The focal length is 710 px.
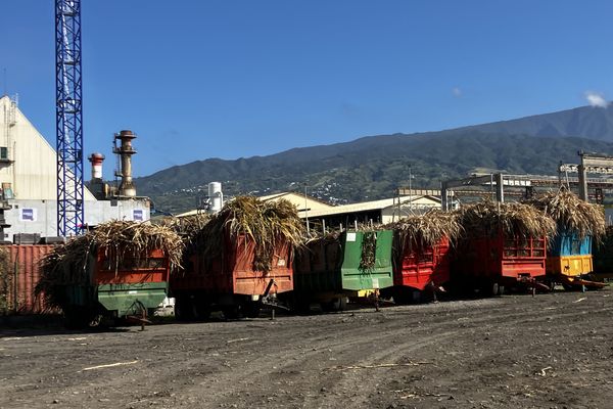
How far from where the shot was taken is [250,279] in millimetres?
19859

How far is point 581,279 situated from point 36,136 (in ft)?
185

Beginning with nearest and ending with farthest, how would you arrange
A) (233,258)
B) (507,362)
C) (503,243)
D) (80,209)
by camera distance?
1. (507,362)
2. (233,258)
3. (503,243)
4. (80,209)

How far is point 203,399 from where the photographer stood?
8.83 metres

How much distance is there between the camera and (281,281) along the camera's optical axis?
67.6 feet

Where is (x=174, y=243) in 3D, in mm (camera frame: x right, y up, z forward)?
(-3511, -1044, 18938)

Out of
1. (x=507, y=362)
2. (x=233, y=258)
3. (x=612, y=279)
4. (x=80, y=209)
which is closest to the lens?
(x=507, y=362)

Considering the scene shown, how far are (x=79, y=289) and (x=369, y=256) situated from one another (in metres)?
8.77

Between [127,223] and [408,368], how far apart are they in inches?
399

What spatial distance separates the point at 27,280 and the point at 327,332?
42.2ft

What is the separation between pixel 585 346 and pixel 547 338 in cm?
114

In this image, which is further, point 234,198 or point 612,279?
point 612,279

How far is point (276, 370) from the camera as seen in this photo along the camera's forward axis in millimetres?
10906

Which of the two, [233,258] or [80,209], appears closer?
[233,258]

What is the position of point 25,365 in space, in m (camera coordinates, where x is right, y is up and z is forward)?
(-4.91, -2.81, 12.45)

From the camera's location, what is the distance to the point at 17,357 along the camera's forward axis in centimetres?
1373

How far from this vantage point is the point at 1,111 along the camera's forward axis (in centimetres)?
6706

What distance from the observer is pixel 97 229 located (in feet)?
60.0

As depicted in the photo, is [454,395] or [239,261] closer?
[454,395]

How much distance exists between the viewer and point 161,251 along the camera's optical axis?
61.3ft

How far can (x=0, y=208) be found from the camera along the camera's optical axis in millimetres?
49438

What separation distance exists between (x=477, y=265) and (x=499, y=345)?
1282cm

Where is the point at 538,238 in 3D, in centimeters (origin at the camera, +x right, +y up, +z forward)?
(825, -121, 2533)
